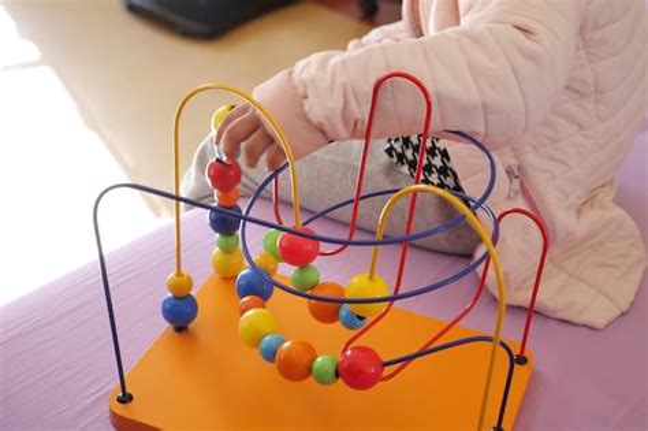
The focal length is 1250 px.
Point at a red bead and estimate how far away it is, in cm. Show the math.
Position in the image: (360, 367)
Edge pixels: (338, 364), (382, 371)
Span in the image = sqrt((382 - 338)^2 + (371 - 364)^2) = 45 px
True span: about 2.5 cm
Distance = focal length * true span / span in the image = 1250 * 2.5 / 45 = 69.4 cm
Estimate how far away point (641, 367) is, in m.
0.839
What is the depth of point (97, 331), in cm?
85.2
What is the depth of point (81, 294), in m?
0.883
